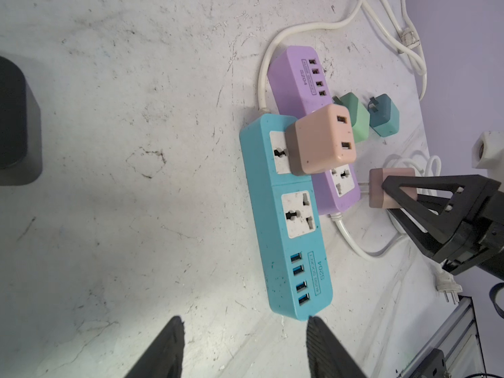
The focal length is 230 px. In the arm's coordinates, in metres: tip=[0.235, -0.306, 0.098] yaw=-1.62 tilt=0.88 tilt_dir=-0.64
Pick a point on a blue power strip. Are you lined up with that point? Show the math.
Blue power strip: at (282, 198)
Going straight down, the gripper lands at: (182, 301)
Error right in the picture ≈ 0.067 m
Error up in the picture ≈ 0.070 m
Picture right, in the arm's axes = (cos(yaw), sin(yaw)) = (cos(-1.62), sin(-1.62)) = (-0.049, -0.999)
Picture up, in the arm's axes = (-sin(yaw), cos(yaw)) = (0.999, -0.049)
Move = error right × picture right + error up × picture up = 0.067 × (-0.049, -0.999) + 0.070 × (0.999, -0.049) = (0.067, -0.070) m
New position = tip + move = (0.235, -0.306) + (0.067, -0.070) = (0.302, -0.376) m
Distance to move = √(0.067² + (-0.070)²) = 0.097 m
Lined up (within 0.02 m)? 0.097 ≥ 0.02, so no
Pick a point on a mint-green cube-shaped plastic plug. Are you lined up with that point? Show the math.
Mint-green cube-shaped plastic plug: at (359, 115)
Going straight down, the gripper lands at: (182, 301)
Error right in the picture ≈ 0.196 m
Error up in the picture ≈ 0.186 m
Picture right, in the arm's axes = (cos(yaw), sin(yaw)) = (cos(-1.62), sin(-1.62)) = (-0.049, -0.999)
Picture up, in the arm's axes = (-sin(yaw), cos(yaw)) = (0.999, -0.049)
Move = error right × picture right + error up × picture up = 0.196 × (-0.049, -0.999) + 0.186 × (0.999, -0.049) = (0.176, -0.205) m
New position = tip + move = (0.235, -0.306) + (0.176, -0.205) = (0.411, -0.511) m
Distance to move = √(0.176² + (-0.205)²) = 0.270 m
Lined up (within 0.02 m)? 0.270 ≥ 0.02, so no
